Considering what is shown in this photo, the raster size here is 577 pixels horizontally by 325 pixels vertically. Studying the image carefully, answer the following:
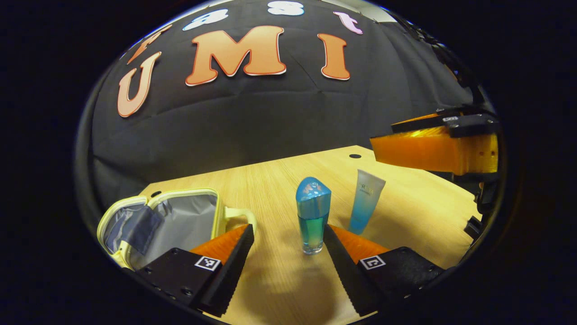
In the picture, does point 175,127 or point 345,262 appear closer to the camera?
point 345,262

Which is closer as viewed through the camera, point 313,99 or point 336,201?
point 336,201

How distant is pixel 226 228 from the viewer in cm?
27.6

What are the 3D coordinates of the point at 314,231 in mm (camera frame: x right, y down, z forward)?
(32, 91, 156)

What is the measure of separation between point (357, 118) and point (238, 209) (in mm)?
769

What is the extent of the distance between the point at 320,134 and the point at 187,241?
0.698 m

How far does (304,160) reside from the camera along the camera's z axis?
637 mm

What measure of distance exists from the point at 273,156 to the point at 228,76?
0.442 metres

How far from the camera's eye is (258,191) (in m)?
0.435

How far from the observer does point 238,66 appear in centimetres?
39.8

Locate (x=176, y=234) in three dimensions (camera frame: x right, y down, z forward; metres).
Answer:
(-0.273, 0.188, 0.231)

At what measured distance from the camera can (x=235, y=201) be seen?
391mm

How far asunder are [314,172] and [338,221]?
0.262 m

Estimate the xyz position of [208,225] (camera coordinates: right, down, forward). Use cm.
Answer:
(-18.6, 15.9, 27.5)

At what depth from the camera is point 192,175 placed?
55.7cm

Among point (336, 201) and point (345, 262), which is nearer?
point (345, 262)

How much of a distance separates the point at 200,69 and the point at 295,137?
0.535m

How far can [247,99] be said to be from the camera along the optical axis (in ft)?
1.609

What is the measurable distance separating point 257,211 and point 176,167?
1.545 feet

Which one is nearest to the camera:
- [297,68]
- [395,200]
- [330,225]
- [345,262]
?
[345,262]

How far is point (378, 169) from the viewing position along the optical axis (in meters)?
0.500

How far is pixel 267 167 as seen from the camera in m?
0.595

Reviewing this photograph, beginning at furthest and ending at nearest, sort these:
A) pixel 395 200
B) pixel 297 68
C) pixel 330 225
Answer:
pixel 297 68
pixel 395 200
pixel 330 225
